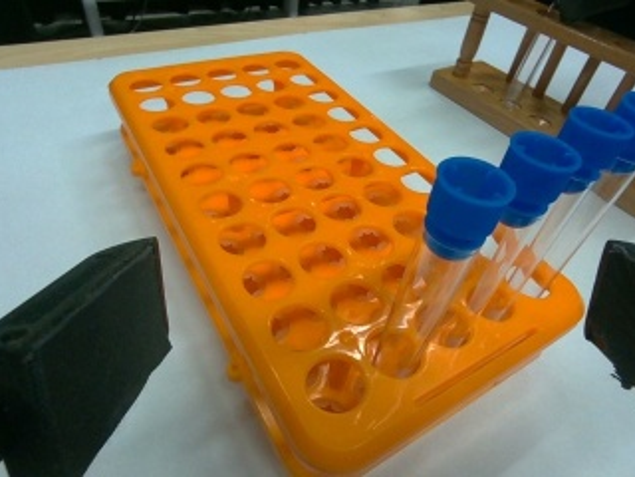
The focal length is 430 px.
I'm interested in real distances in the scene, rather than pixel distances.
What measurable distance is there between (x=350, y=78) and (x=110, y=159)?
8.55 inches

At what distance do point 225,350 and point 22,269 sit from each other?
10.8 cm

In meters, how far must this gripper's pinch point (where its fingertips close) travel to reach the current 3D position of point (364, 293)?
0.046

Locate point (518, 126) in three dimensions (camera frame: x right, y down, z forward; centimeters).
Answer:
(15.8, -8.8, 33.1)

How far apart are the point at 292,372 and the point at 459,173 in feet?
0.252

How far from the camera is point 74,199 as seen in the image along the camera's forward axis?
0.245 meters

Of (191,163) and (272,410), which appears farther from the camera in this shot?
(191,163)

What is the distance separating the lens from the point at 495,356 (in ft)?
0.465

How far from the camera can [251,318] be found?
143 millimetres

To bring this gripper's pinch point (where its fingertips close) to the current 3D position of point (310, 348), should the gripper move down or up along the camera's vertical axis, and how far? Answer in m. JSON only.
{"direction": "down", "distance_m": 0.027}

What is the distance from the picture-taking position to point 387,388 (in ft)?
0.426

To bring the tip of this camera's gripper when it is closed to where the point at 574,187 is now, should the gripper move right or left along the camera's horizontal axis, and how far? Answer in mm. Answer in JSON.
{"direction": "right", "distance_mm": 56}

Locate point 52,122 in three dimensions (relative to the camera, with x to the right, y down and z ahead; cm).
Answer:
(-17.8, -7.8, 29.7)

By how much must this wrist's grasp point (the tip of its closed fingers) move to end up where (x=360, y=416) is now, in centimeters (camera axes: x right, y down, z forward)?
(-0.2, 4.3, 1.0)

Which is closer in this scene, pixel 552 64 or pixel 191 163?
pixel 191 163

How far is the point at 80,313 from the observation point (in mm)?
64

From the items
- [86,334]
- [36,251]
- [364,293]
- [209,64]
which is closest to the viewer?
[86,334]

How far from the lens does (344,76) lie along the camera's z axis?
15.27 inches

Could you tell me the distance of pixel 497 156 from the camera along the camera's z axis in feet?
1.048

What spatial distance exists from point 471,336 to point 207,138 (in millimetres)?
153

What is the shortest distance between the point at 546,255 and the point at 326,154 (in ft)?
0.365

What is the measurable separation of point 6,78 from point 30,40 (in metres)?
1.389

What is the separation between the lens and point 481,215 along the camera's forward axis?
0.086m

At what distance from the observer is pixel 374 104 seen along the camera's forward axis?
357 mm

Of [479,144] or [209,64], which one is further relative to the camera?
[479,144]

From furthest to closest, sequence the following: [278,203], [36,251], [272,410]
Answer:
[36,251], [278,203], [272,410]

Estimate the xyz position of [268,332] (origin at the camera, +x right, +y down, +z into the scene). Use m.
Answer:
(-0.015, 0.030, 0.140)
